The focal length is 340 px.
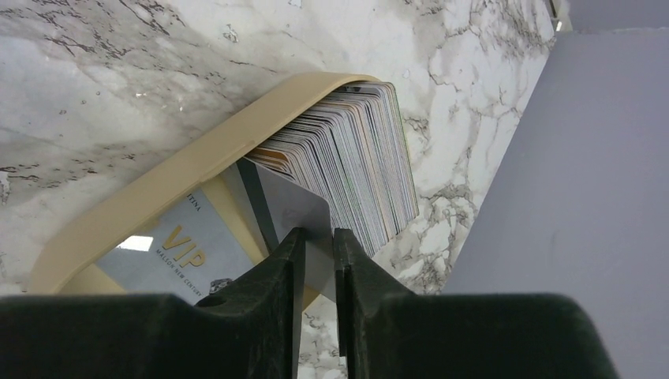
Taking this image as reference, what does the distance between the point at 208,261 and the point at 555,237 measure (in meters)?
0.372

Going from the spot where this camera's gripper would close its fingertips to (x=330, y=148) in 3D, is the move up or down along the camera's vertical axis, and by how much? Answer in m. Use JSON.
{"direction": "up", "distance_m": 0.037}

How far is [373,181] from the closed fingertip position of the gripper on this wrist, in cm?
3.9

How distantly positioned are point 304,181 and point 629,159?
389 mm

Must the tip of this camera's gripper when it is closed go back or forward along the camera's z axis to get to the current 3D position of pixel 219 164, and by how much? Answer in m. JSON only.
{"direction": "back", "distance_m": 0.019}

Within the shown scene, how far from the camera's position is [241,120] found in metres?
0.153

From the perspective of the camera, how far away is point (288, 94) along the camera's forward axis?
15.9 cm

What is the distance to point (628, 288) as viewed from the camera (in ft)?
1.087

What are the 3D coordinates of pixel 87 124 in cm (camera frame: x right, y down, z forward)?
(-9.9, -2.7, 13.3)

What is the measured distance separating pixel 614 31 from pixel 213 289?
0.509m

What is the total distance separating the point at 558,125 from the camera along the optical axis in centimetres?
40.8

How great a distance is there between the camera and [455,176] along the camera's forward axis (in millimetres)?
346

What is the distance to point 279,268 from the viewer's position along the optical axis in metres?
0.095

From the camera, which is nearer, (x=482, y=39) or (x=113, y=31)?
(x=113, y=31)

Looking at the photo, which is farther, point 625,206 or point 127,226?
point 625,206

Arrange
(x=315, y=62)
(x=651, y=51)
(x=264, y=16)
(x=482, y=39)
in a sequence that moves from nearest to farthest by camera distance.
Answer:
(x=264, y=16) → (x=315, y=62) → (x=482, y=39) → (x=651, y=51)

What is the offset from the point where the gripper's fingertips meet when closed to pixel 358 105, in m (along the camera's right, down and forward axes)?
(0.016, -0.057, 0.003)

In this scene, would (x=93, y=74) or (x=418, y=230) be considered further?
(x=418, y=230)

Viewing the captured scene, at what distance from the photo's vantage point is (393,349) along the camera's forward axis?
31mm

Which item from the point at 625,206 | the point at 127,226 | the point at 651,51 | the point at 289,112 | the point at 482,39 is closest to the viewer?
the point at 127,226

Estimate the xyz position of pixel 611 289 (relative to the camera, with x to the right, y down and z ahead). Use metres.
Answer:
(0.276, 0.098, 0.339)

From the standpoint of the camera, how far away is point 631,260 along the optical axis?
1.100ft

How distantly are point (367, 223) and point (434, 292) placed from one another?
0.886 ft

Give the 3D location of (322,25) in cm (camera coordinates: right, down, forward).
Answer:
(-0.8, -9.2, 18.9)

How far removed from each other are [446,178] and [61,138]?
0.294 meters

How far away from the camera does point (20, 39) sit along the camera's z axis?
0.114 meters

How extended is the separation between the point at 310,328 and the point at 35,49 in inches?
9.23
